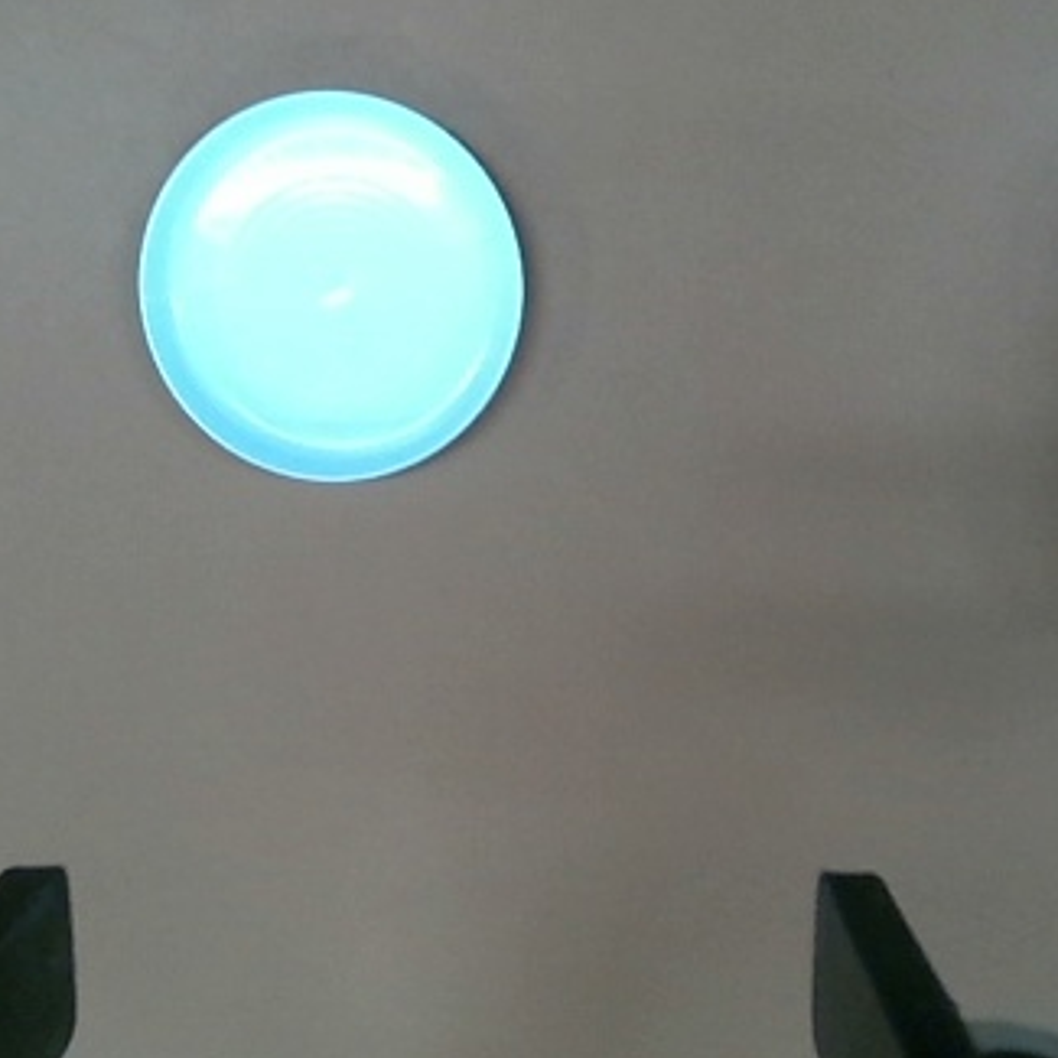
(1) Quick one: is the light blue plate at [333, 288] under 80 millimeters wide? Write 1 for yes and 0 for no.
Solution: 0
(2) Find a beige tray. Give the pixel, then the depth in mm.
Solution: I don't see any beige tray in this image.
